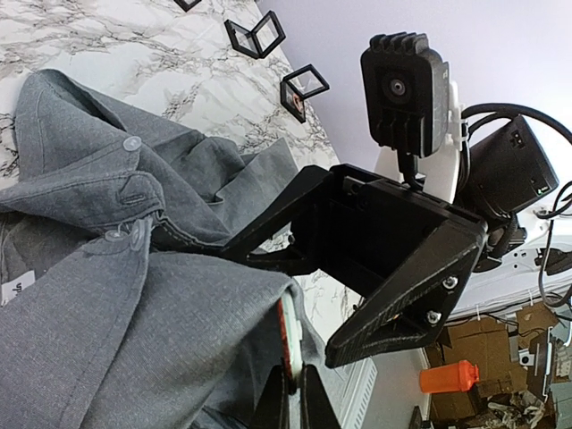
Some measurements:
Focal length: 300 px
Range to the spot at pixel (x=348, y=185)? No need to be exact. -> Roughly 17 cm.
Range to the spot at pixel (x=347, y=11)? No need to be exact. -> Roughly 58 cm.
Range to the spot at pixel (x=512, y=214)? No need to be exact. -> Roughly 18 cm.
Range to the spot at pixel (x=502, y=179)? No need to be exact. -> Roughly 16 cm.
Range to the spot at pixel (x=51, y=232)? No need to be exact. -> Roughly 15 cm.
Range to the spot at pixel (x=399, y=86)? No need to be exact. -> Roughly 11 cm.
